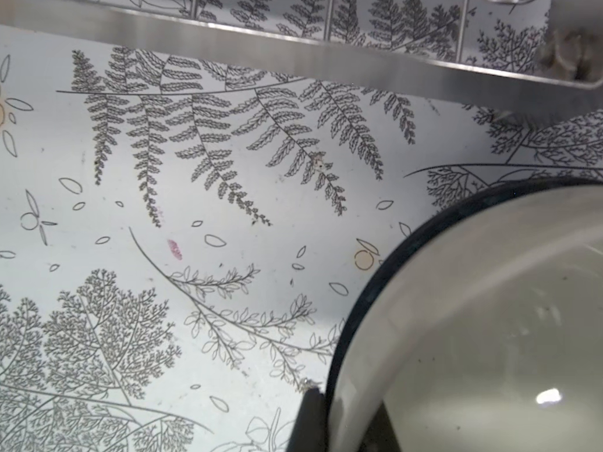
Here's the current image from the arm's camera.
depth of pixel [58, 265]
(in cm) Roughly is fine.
~16 cm

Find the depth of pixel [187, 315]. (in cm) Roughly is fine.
~16 cm

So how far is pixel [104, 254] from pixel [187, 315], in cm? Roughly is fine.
~4 cm

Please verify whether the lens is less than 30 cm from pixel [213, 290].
yes

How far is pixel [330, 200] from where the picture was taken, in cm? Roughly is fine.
~15 cm

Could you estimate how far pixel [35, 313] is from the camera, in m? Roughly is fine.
~0.17 m

